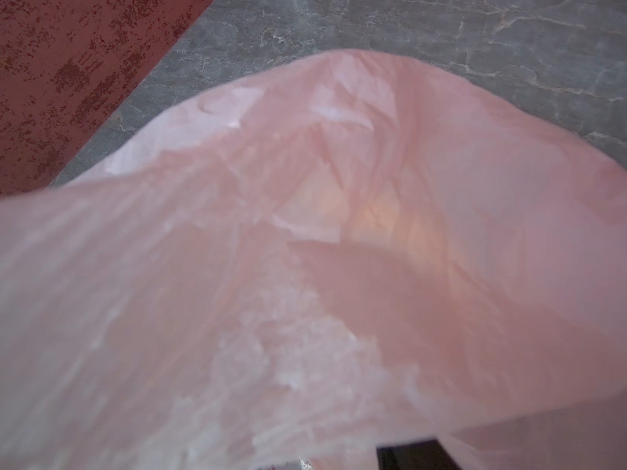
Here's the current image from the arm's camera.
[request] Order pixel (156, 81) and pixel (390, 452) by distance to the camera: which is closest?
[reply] pixel (390, 452)
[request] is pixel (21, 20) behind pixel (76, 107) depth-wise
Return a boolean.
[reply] False
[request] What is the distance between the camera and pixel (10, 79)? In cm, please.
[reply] 32.8
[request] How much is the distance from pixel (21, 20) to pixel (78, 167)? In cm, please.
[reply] 16.1
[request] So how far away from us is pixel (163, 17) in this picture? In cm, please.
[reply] 41.7
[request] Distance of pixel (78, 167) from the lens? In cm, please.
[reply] 36.3
